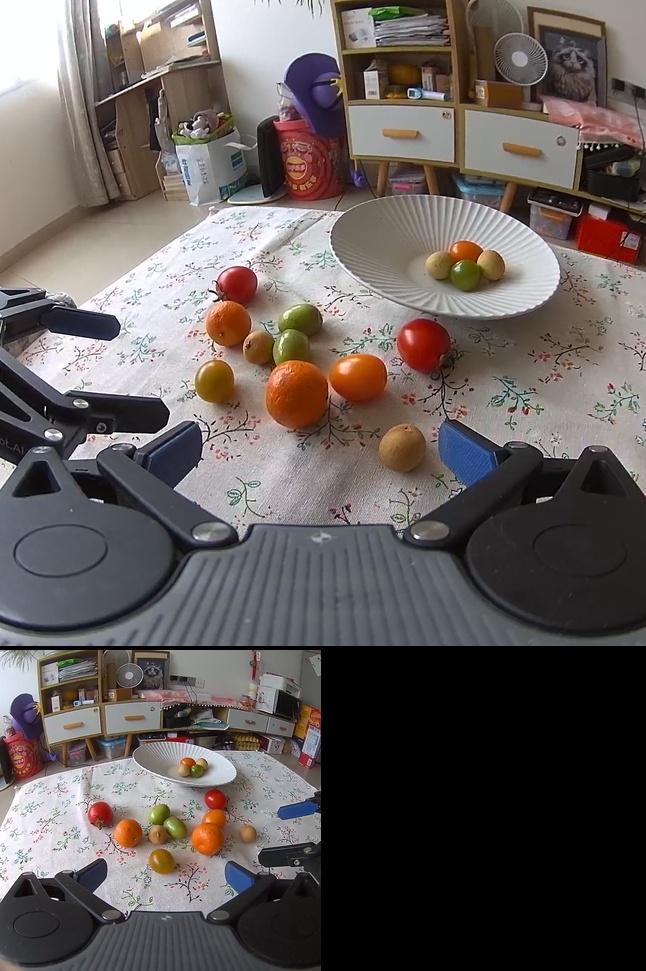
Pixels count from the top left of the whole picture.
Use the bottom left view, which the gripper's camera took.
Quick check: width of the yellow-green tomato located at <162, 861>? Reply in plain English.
The yellow-green tomato located at <162, 861> measures 2.8 cm across.
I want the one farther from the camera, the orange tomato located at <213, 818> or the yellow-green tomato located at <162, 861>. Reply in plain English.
Checking the orange tomato located at <213, 818> against the yellow-green tomato located at <162, 861>, the farther from the camera turns out to be the orange tomato.
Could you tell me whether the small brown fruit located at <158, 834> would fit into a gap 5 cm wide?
Yes.
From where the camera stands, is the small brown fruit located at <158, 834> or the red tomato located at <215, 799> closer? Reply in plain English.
In the depth comparison of the small brown fruit located at <158, 834> and the red tomato located at <215, 799>, the closer one is the small brown fruit.
